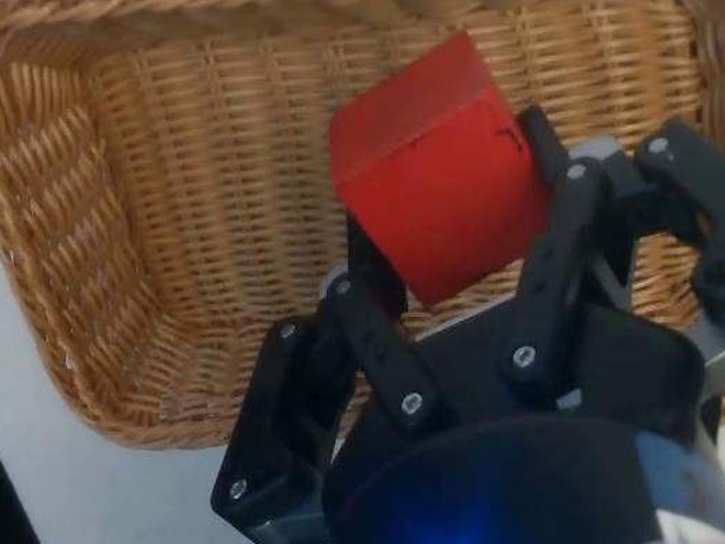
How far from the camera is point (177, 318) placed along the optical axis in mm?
398

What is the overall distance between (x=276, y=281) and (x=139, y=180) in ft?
0.241

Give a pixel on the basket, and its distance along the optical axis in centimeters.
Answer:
(146, 206), 37.3 centimeters

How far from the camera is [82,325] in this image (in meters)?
0.357

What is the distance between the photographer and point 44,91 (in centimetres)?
33.0

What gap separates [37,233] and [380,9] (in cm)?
15.6

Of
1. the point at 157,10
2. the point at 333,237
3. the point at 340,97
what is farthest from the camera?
the point at 333,237

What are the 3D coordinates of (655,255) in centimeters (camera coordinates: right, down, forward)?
(12.2, -0.7, 35.9)

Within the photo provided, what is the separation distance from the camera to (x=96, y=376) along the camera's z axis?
363 millimetres

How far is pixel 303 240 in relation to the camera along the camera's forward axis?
1.215 feet

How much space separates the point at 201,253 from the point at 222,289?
0.021 m

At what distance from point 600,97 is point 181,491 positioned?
303 millimetres

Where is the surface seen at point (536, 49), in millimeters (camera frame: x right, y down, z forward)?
(65, -83, 323)

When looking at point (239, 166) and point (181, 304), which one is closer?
point (239, 166)

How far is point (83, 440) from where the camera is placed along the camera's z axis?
1.509 feet

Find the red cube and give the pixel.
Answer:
[439,185]

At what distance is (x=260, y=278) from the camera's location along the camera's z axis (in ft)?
1.254

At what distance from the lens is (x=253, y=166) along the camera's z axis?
1.173 ft

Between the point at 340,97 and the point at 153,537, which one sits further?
the point at 153,537
